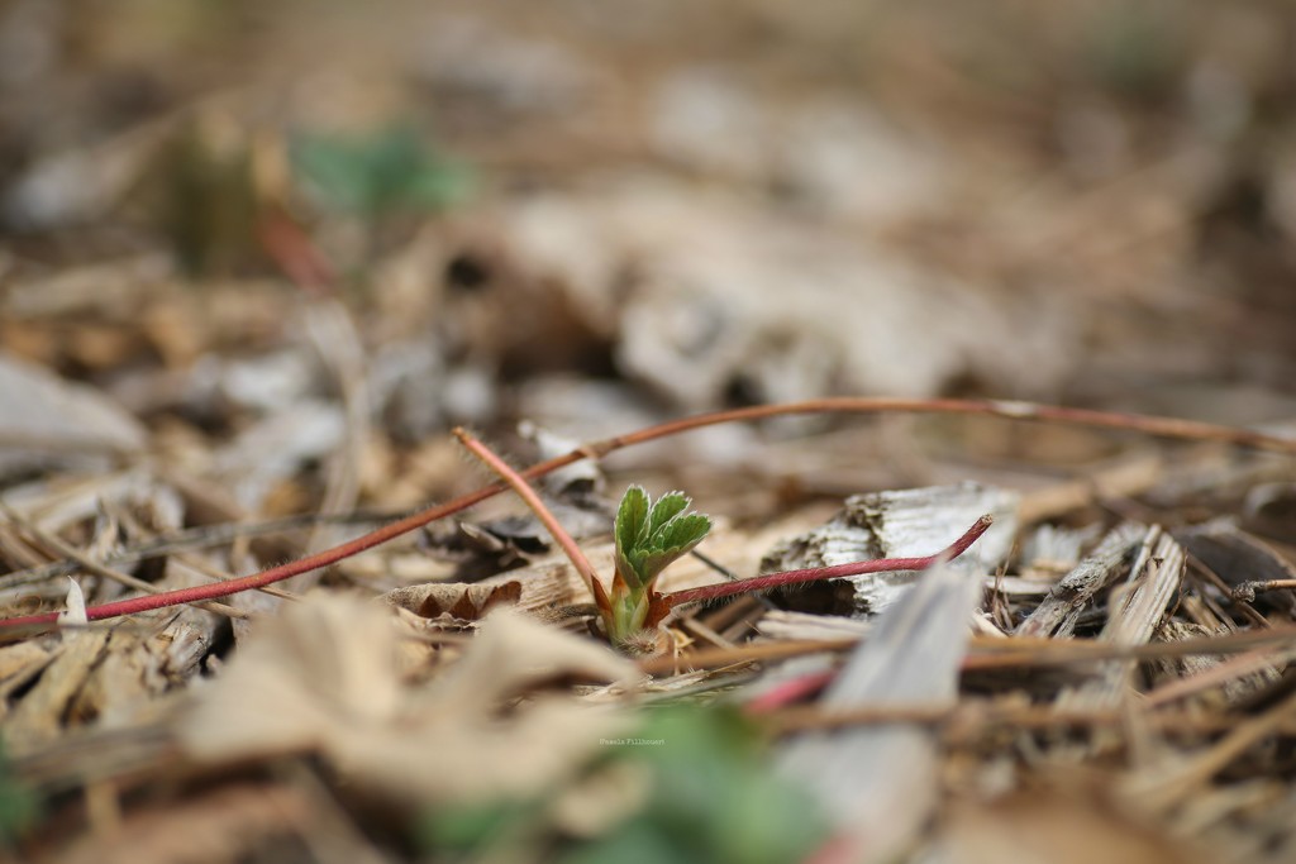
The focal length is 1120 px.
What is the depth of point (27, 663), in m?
0.12
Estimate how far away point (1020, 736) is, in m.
0.11
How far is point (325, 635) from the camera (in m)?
0.10
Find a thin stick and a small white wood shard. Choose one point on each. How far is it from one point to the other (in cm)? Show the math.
Thin stick: at (833, 572), depth ≈ 12.9 cm
Small white wood shard: at (896, 540), depth ≈ 14.0 cm
Offset in the image plane ≈ 1.0 cm
Depth offset = 14.0 - 12.9 = 1.1 cm
Distance = √(offset in the image plane² + depth offset²) = √(1.0² + 1.1²) = 1.5 cm
